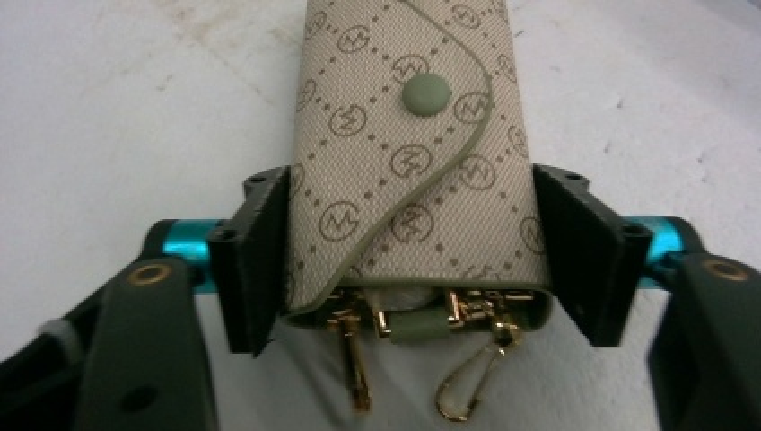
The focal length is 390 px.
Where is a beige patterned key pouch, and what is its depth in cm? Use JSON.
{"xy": [419, 264], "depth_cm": 7.8}
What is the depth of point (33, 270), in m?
0.10
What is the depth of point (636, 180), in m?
0.11
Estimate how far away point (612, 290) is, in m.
0.07
